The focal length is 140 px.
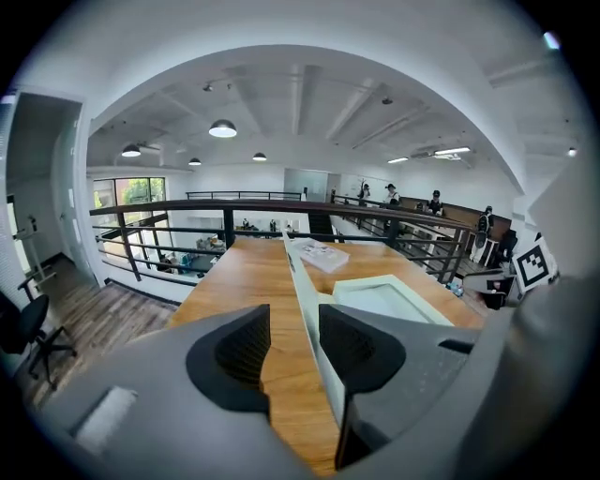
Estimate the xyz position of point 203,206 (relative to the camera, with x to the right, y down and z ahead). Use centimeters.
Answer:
(-67.8, -21.1, 89.4)

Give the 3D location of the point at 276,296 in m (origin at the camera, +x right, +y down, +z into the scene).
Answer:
(-0.066, 0.180, 0.396)

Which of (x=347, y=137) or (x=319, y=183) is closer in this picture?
(x=347, y=137)

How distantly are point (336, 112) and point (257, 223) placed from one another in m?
5.645

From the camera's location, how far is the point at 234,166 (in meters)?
5.925

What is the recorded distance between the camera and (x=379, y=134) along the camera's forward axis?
401.5 cm

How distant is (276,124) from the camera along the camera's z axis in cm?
457.1

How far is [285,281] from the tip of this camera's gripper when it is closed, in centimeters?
38.0

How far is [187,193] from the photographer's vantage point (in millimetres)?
5917

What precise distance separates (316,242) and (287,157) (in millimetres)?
6556

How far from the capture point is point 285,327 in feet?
0.970

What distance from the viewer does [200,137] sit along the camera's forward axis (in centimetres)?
430.3

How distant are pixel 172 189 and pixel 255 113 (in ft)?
16.119

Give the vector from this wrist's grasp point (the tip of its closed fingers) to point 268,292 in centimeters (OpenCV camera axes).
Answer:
(-9.9, 11.8, 30.1)

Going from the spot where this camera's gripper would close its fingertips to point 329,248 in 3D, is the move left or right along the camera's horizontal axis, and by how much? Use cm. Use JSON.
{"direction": "right", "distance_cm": 14.7}

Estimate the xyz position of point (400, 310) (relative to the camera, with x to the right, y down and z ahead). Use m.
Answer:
(0.300, 0.219, 0.332)

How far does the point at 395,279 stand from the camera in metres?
0.437

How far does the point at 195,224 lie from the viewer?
6462 millimetres

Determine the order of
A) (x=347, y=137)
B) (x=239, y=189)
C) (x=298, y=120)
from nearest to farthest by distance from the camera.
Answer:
1. (x=298, y=120)
2. (x=347, y=137)
3. (x=239, y=189)

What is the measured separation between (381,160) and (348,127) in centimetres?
294.1

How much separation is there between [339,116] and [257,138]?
3.547m

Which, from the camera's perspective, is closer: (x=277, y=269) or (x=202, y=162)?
(x=277, y=269)

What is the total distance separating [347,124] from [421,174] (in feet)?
12.895

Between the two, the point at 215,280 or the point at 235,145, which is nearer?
the point at 215,280

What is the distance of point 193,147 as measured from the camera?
4778mm

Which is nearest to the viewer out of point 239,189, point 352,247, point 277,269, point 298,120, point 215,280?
point 215,280

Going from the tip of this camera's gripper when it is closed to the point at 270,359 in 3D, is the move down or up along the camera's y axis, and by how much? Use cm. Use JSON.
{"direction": "down", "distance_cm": 18.3}
